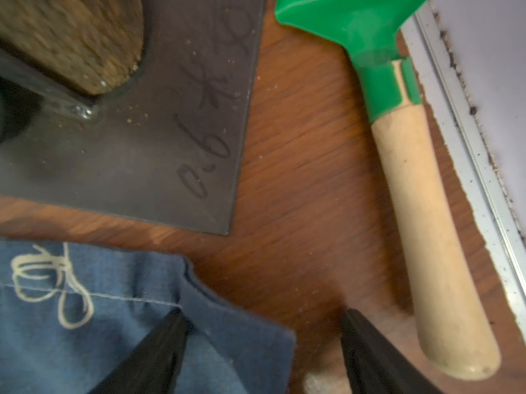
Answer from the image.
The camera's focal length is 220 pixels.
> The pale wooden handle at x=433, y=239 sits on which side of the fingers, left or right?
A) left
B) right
B
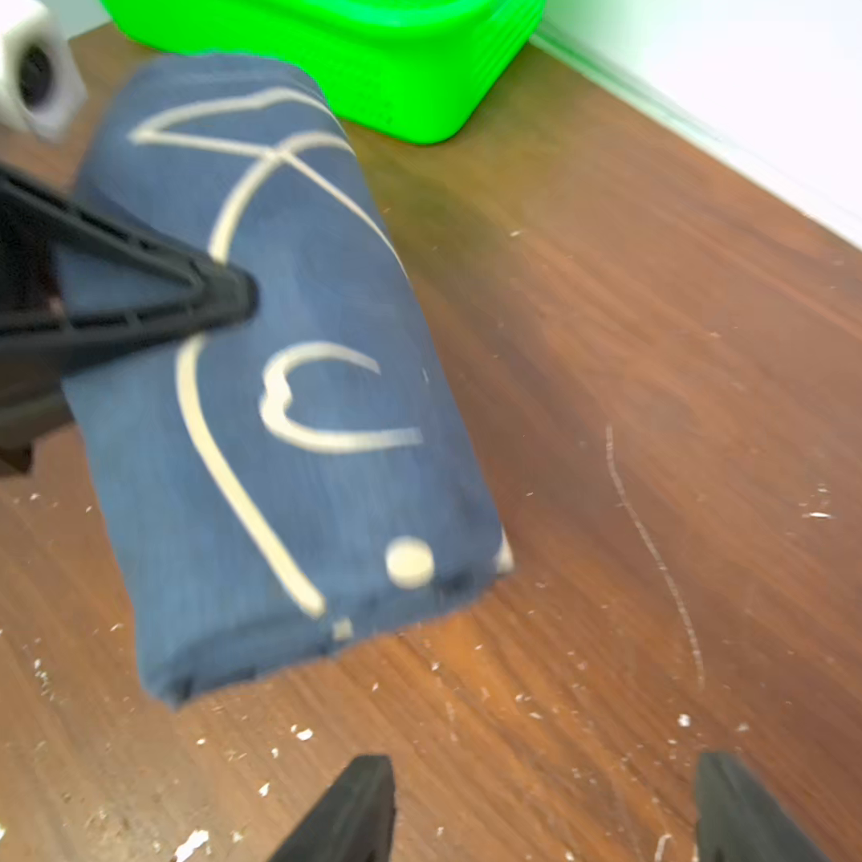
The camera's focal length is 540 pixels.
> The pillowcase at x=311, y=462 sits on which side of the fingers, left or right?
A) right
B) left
B
